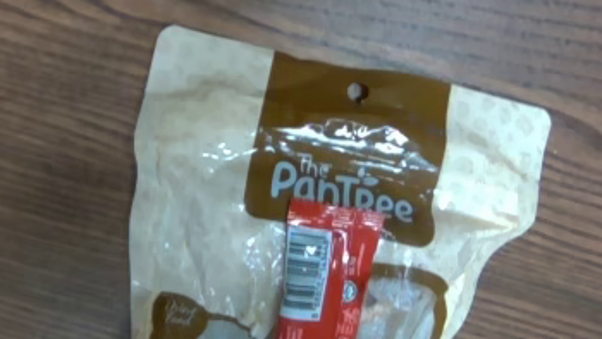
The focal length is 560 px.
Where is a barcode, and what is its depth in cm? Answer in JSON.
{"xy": [307, 241], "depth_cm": 19.5}
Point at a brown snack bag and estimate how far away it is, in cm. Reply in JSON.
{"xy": [269, 126], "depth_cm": 20.1}
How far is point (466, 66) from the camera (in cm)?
21.4
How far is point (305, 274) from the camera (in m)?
0.196
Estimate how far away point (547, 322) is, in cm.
23.5
